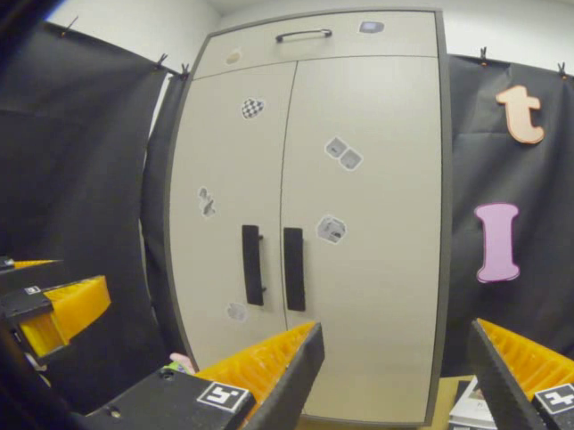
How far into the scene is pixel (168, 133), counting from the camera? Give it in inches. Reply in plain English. The estimated depth of pixel (168, 133) from the camera is 43.1 in.
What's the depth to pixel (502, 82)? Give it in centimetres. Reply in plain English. In camera coordinates, pixel (502, 82) has a depth of 76.7 cm.
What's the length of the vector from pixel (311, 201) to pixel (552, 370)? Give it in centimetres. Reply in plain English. In the real scene, pixel (311, 201) and pixel (552, 370) are separated by 40.3 cm, point to point.
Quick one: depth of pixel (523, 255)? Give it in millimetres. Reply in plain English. Along the camera's viewing axis, pixel (523, 255) is 729 mm out.
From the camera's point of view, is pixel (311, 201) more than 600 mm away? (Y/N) N
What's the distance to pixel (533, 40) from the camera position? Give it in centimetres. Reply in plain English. The distance from the camera to pixel (533, 40) is 69.0 cm.
